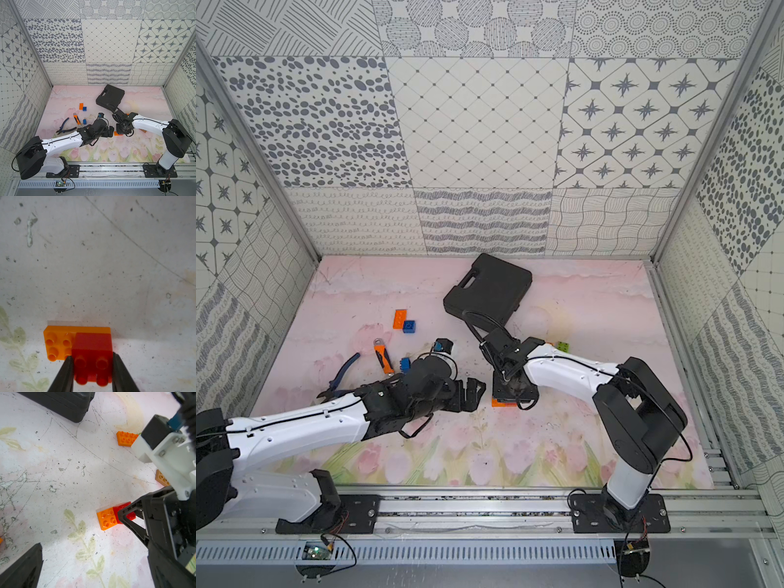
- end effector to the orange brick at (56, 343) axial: 1.6 centimeters.
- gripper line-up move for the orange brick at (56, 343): 3.4 centimeters left, 0.1 centimeters up.
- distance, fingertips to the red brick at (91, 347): 1.5 centimeters.
